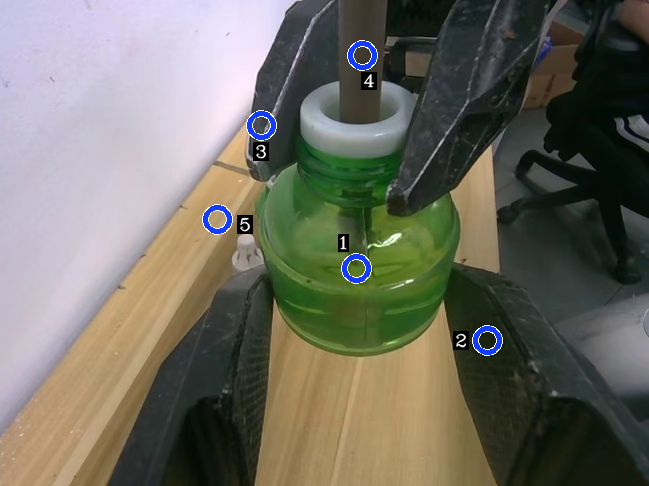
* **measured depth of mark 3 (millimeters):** 73
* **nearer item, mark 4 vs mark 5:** mark 4
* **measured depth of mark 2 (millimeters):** 72
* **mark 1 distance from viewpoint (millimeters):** 75
